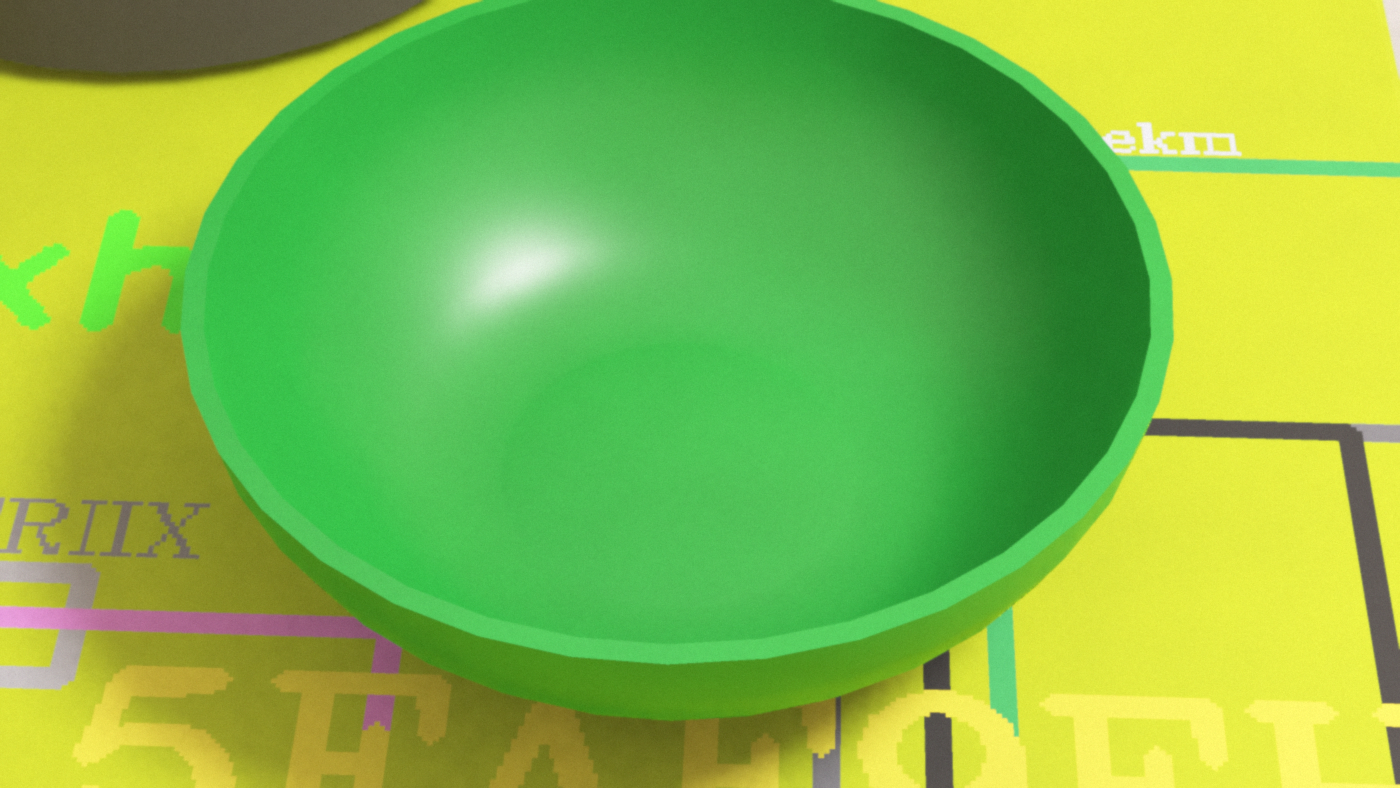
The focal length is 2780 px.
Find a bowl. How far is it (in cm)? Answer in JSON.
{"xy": [677, 344], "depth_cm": 41.6}
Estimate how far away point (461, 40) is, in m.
0.410
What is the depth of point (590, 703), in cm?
33.8
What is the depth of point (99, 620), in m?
0.385
